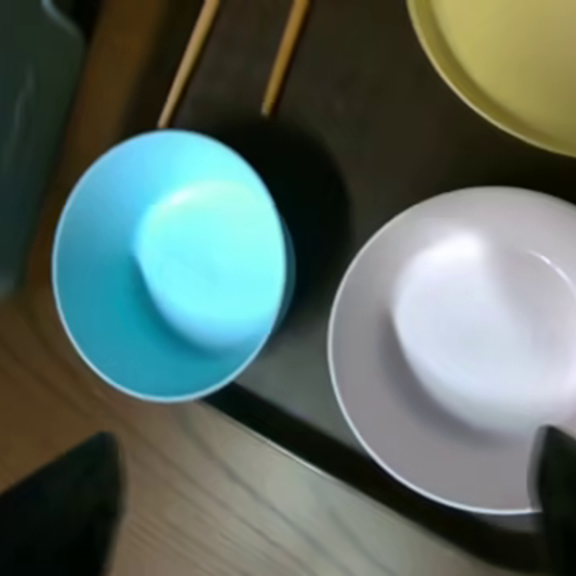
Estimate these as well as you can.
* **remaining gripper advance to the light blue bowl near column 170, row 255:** 7.3 inches
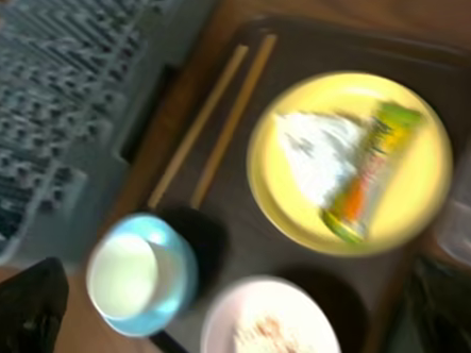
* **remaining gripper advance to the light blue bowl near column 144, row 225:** 9.4 inches
